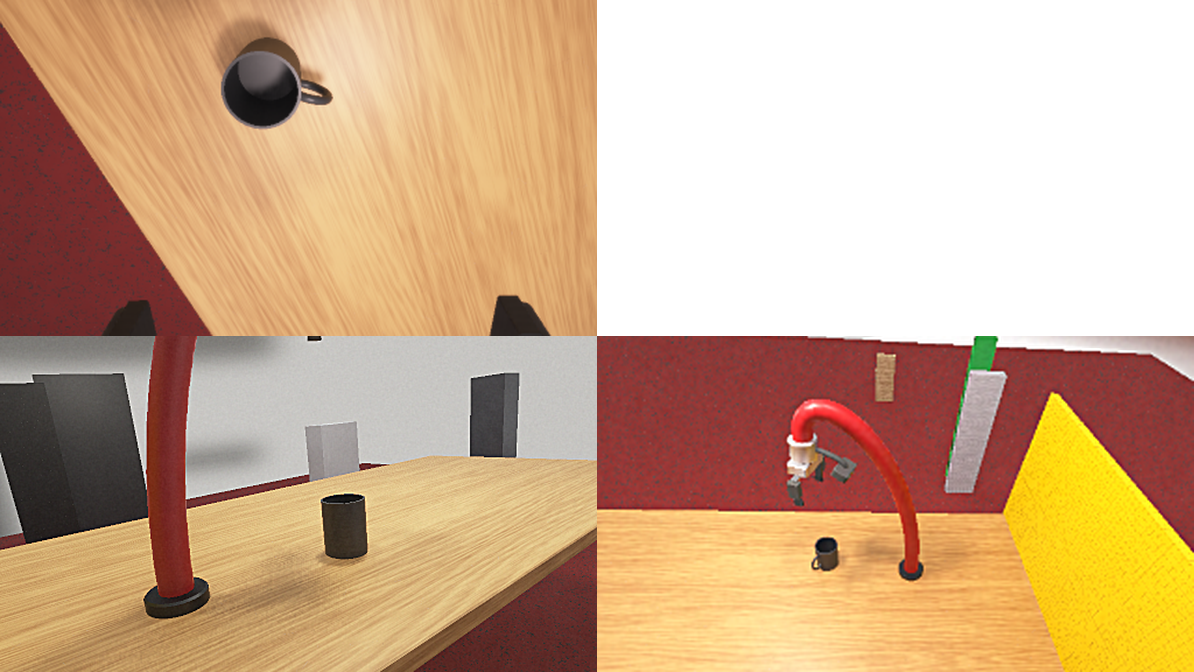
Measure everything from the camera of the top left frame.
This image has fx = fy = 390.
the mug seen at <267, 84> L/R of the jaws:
Left
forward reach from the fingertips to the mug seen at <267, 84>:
36.9 centimetres
